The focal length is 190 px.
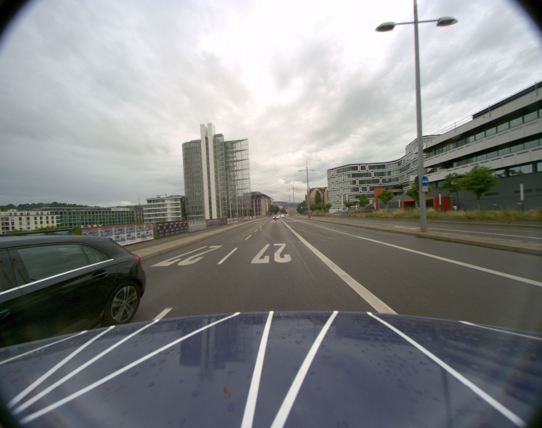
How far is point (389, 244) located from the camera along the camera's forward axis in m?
10.3

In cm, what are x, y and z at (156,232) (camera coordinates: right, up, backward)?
(-633, -88, -1042)

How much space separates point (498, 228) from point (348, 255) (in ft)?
60.9

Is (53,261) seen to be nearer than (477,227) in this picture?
Yes

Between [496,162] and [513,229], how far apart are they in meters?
29.0

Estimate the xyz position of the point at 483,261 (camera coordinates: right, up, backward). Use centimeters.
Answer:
(719, -153, -647)

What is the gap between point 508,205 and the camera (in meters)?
33.6

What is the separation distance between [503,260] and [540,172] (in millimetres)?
41677

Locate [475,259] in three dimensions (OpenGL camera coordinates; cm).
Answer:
(713, -151, -666)

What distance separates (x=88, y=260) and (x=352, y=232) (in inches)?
686

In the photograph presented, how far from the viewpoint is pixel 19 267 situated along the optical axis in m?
1.89

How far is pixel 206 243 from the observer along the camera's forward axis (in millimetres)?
12072

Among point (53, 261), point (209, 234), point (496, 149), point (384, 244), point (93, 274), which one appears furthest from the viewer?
point (496, 149)

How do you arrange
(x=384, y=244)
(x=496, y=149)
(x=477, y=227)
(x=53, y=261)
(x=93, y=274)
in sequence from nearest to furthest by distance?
1. (x=53, y=261)
2. (x=93, y=274)
3. (x=384, y=244)
4. (x=477, y=227)
5. (x=496, y=149)

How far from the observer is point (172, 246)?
39.2ft

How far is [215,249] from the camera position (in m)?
9.85

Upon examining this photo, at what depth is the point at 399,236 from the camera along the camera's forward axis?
12.5 meters

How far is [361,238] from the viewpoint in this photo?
13381 millimetres

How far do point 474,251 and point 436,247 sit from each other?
4.29ft

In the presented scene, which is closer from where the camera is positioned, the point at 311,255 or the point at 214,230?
the point at 311,255

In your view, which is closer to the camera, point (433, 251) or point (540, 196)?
point (433, 251)

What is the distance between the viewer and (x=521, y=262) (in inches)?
242

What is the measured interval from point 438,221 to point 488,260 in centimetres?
2154
